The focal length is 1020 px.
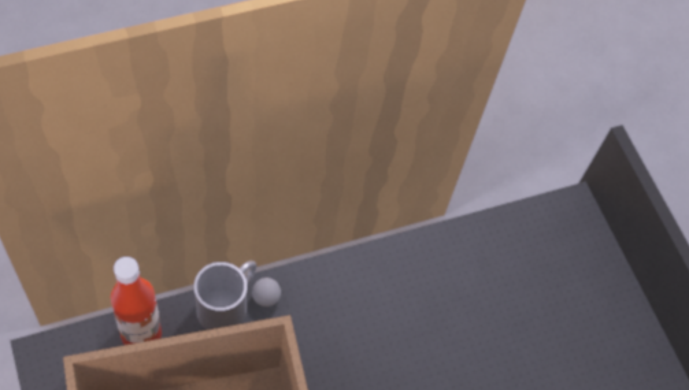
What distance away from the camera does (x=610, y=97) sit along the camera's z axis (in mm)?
2684

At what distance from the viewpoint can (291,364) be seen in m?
1.346

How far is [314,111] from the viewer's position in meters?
1.858

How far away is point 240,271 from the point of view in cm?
146.3

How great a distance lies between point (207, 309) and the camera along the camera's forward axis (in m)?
1.441

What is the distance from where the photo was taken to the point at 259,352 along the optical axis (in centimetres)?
141.9

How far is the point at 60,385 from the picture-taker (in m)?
1.449
